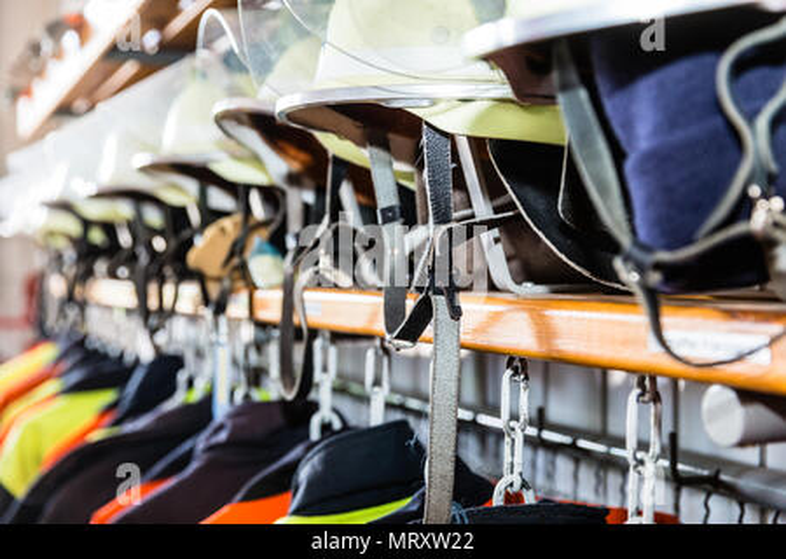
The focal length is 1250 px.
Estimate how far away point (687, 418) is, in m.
1.423
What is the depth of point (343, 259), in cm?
131.9
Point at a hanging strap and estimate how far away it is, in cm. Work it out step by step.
Position in the image: (290, 290)
Edge pixels: (285, 399), (332, 158)
Apparent span = √((332 - 285)² + (399 - 158)²) = 246 px
Physical span ≈ 26.0 cm
Depth = focal length · physical span / apparent span = 1250 · 26.0 / 246 = 132.1 cm
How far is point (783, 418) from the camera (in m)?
0.837
